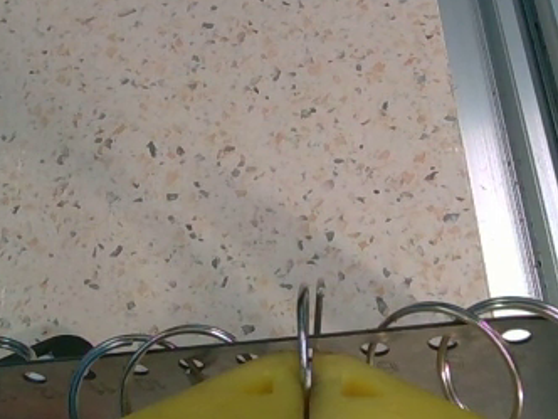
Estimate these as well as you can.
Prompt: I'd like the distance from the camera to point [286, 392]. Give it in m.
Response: Around 0.080 meters.

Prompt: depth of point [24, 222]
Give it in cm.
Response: I'd say 20.3 centimeters.

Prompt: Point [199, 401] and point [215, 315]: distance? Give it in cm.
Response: About 11.1 centimeters.

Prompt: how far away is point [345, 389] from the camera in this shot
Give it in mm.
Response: Roughly 83 millimeters from the viewpoint.

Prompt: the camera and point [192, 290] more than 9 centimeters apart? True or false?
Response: true

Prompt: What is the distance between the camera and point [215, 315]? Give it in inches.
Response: Maybe 7.4 inches.

